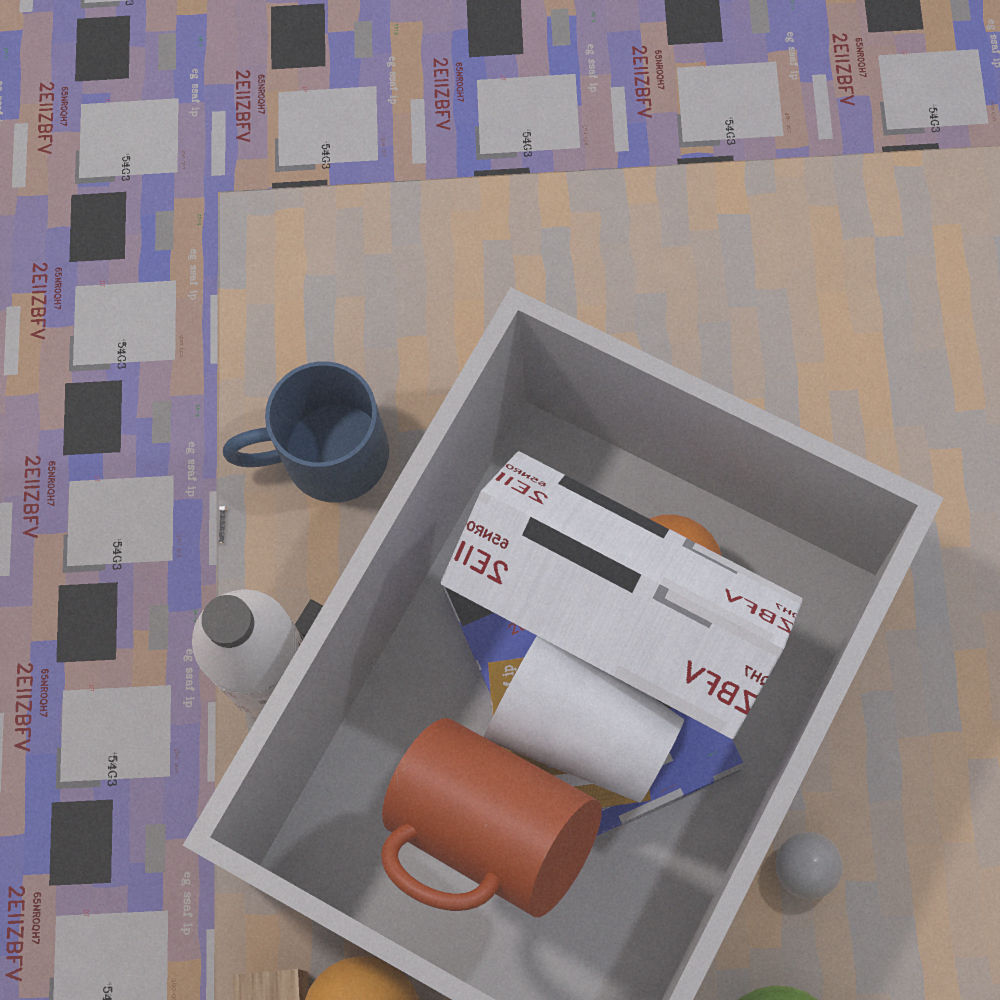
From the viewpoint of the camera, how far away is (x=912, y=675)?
4.015 ft

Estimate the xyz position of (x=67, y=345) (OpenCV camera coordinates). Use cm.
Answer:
(-56.3, -20.1, 232.3)

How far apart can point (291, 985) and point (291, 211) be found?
0.569 meters

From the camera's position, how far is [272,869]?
1202 millimetres

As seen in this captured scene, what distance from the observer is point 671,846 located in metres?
1.194

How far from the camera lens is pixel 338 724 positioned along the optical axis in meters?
1.222

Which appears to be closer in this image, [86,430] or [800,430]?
[800,430]

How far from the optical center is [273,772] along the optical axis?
1113 millimetres

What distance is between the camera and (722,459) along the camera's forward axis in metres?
1.189

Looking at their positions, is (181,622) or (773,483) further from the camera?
(181,622)

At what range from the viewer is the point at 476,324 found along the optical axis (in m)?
1.315

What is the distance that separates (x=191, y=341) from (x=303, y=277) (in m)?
1.017

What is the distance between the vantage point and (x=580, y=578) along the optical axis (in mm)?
1043

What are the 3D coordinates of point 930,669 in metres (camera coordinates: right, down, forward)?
(0.295, 0.116, 1.224)

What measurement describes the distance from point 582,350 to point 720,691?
24.2 cm

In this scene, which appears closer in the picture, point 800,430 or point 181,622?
point 800,430

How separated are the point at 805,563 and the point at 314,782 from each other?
372 millimetres
